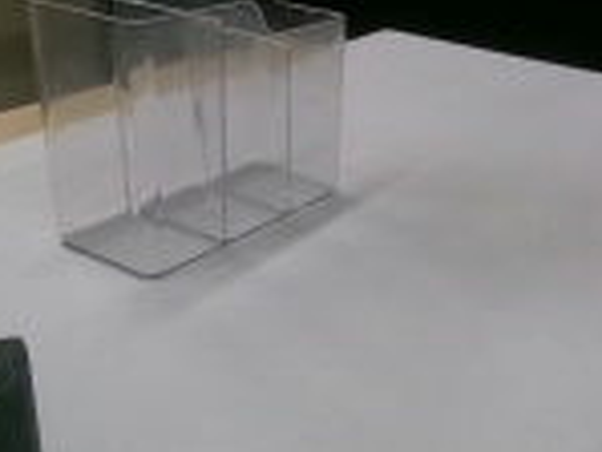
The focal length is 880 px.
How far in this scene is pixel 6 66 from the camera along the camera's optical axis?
181.9 cm

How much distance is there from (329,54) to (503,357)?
16.4cm

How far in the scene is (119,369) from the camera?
29.5 cm

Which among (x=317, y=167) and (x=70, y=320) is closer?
(x=70, y=320)

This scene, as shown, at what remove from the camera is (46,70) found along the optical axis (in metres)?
0.346

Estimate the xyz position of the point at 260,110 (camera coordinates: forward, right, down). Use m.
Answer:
(0.371, -0.015, -0.047)

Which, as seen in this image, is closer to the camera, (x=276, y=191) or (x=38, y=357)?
(x=38, y=357)

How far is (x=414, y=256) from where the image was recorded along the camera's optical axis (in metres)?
0.378

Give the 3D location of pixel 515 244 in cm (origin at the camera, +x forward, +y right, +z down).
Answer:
(39.2, 9.8, 0.8)

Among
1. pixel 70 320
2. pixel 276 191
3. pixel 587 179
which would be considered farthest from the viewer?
pixel 587 179

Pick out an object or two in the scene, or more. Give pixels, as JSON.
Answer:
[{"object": "clear box", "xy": [191, 110]}]

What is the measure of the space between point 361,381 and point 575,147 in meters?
0.277

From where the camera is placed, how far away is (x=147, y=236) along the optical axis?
347 mm

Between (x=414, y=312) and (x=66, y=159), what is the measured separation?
149mm

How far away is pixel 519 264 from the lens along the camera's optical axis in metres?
0.373

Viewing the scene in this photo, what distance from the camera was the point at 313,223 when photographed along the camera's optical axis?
1.323 feet

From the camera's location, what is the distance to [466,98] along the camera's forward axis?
58.6 centimetres
